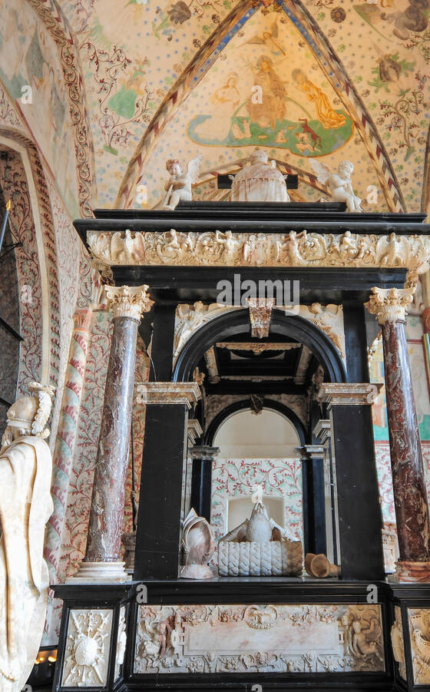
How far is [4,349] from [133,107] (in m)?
4.20

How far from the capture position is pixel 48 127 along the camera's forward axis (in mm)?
9077

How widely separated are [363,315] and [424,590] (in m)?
2.61

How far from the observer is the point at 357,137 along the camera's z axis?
32.9ft

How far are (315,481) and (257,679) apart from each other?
120 inches

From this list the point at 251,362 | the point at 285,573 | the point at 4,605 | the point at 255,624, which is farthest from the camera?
the point at 251,362

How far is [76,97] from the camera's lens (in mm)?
9385

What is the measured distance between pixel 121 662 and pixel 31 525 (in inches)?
71.5

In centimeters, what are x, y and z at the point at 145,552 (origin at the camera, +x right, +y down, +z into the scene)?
(-59, 176, 535)

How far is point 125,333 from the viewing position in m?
5.68

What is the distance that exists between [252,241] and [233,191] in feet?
5.88

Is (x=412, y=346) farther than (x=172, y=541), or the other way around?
(x=412, y=346)

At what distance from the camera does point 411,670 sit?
14.7 feet

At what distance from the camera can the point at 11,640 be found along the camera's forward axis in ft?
11.3

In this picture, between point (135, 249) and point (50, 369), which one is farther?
point (50, 369)

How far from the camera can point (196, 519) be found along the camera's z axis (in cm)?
587

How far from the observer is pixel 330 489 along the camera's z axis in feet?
20.8

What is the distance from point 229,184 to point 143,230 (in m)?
2.27

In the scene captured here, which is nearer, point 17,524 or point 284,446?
point 17,524

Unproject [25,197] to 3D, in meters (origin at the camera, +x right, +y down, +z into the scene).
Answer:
(-2.73, -2.15, 9.07)

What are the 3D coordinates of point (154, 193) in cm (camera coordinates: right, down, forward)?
(-101, -258, 1046)

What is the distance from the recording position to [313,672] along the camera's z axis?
4.85m

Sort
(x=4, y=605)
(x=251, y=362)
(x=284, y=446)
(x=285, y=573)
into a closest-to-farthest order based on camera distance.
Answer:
(x=4, y=605) < (x=285, y=573) < (x=251, y=362) < (x=284, y=446)
